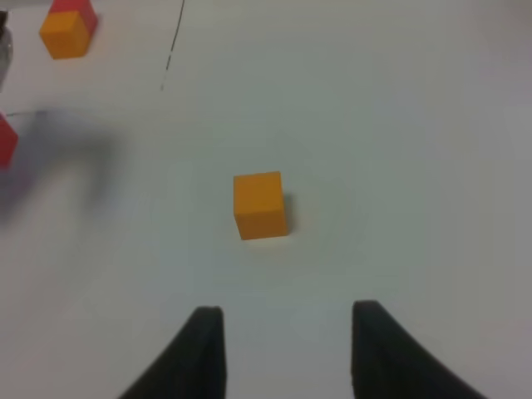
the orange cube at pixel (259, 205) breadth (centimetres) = 4
